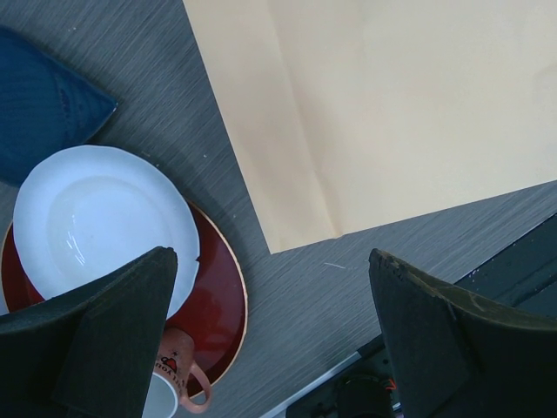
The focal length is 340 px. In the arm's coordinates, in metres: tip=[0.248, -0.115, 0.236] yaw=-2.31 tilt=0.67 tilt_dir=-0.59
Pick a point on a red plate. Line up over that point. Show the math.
Red plate: pixel (218, 305)
Going straight down, the gripper lands at: (290, 204)
Gap right in the image ≈ -0.094 m
Gap up in the image ≈ -0.144 m
Image right, in the arm's axes = (cos(yaw), sin(yaw)) = (cos(-2.31), sin(-2.31)) = (-0.674, -0.739)
Image up, in the arm's axes = (-sin(yaw), cos(yaw)) = (0.739, -0.674)
Move = gap right × image right + gap up × image up = -0.094 × (-0.674, -0.739) + (-0.144) × (0.739, -0.674) = (-0.043, 0.167) m
Goal = tip + move = (0.248, -0.115) + (-0.043, 0.167) = (0.205, 0.052) m
Distance to move = √((-0.043)² + 0.167²) = 0.172 m
Lined up to begin with (within 0.02 m)? 0.172 ≥ 0.02, so no
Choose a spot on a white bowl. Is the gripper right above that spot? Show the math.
White bowl: pixel (96, 218)
Going straight down, the gripper lands at: (290, 204)
Gap right in the image ≈ -0.225 m
Gap up in the image ≈ -0.038 m
Image right, in the arm's axes = (cos(yaw), sin(yaw)) = (cos(-2.31), sin(-2.31)) = (-0.674, -0.739)
Image up, in the arm's axes = (-sin(yaw), cos(yaw)) = (0.739, -0.674)
Move = gap right × image right + gap up × image up = -0.225 × (-0.674, -0.739) + (-0.038) × (0.739, -0.674) = (0.124, 0.192) m
Goal = tip + move = (0.248, -0.115) + (0.124, 0.192) = (0.372, 0.077) m
Distance to move = √(0.124² + 0.192²) = 0.229 m
Lined up (within 0.02 m)? 0.229 ≥ 0.02, so no
